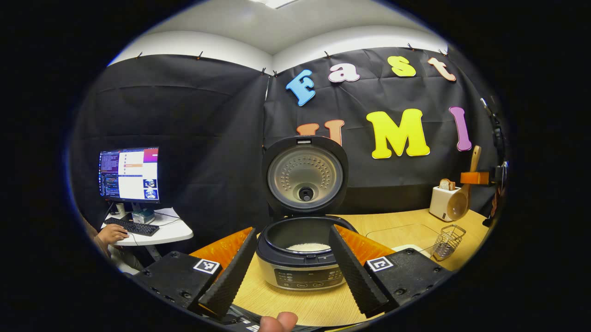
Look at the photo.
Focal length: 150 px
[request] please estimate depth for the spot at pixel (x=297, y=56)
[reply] About 131.8 cm.
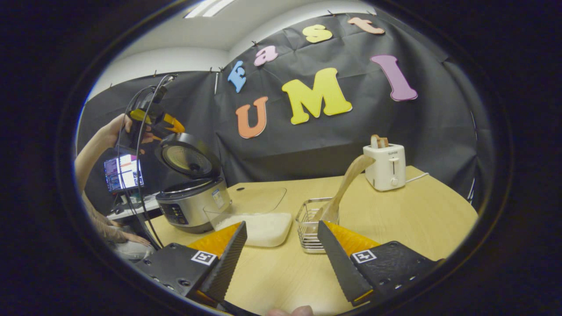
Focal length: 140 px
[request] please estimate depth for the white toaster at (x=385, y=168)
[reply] About 40.0 cm.
